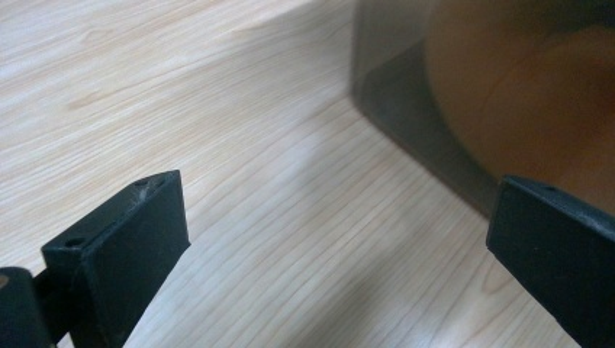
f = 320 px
measured depth of the spot at pixel [451, 250] ... 15 cm.
viewer distance to the spot at pixel [363, 215] ... 16 cm.
z offset the spot at pixel [344, 76] from the spot at pixel [35, 235] ... 7 cm.
the spot at pixel [108, 334] range from camera ... 6 cm.
the spot at pixel [89, 141] depth (from camera) ... 18 cm.
line length the spot at pixel [89, 141] to the spot at pixel [344, 76] ... 16 cm.
range the spot at pixel [108, 334] to the spot at pixel [451, 250] ... 14 cm.
depth to the spot at pixel [553, 206] ... 7 cm.
